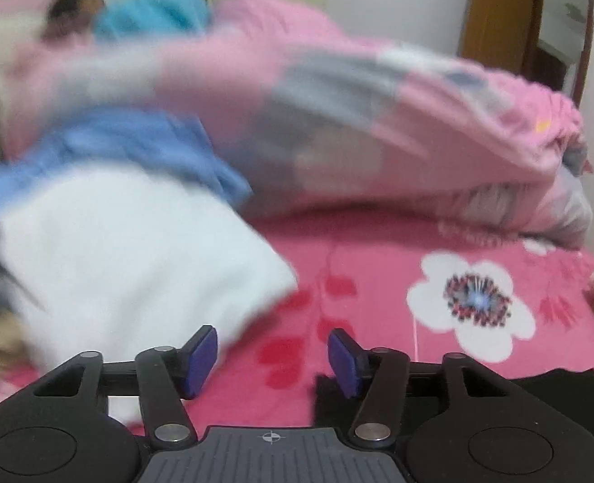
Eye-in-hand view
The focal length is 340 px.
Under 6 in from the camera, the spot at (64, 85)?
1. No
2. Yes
1. No

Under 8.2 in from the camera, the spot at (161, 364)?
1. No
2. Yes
2. Yes

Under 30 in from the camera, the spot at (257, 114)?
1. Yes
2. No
1. Yes

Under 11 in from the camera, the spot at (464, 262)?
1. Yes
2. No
2. No

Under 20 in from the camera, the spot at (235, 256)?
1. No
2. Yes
2. Yes

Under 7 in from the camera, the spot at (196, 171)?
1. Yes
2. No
2. No

